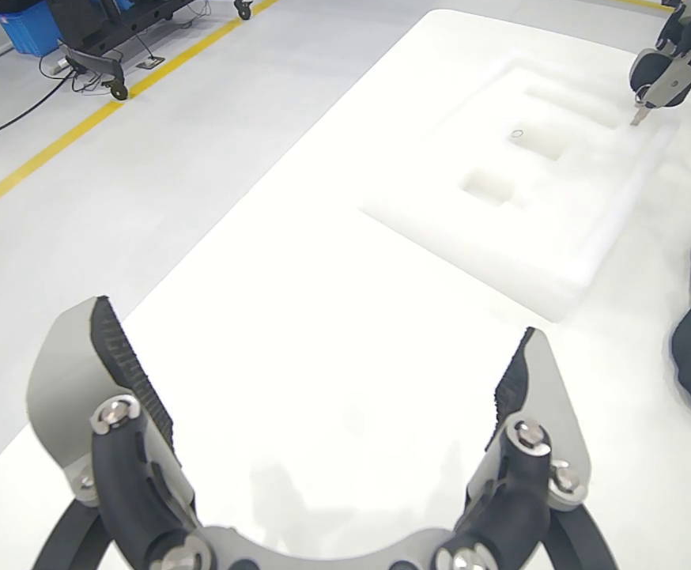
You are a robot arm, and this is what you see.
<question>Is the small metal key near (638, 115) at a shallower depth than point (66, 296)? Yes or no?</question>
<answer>yes</answer>
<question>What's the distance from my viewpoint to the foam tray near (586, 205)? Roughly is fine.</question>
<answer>12 inches</answer>
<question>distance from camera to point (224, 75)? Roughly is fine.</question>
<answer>73 inches</answer>
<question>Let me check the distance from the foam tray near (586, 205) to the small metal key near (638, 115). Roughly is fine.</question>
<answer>6 inches</answer>
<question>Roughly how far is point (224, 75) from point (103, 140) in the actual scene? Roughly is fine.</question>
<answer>26 inches</answer>
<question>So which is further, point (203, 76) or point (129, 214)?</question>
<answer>point (203, 76)</answer>
